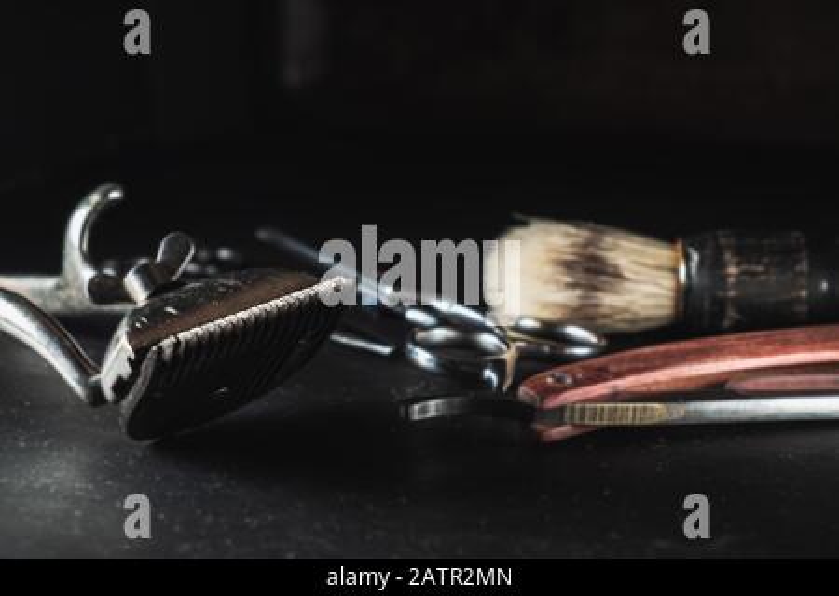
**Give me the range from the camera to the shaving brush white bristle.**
0.574 m

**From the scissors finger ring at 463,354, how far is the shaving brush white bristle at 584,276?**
0.045 m

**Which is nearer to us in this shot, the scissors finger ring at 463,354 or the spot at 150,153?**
the scissors finger ring at 463,354

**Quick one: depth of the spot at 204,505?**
0.467 m

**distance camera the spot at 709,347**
0.523 m

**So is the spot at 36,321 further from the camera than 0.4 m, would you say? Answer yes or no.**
yes

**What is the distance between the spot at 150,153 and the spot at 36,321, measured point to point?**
0.327 m

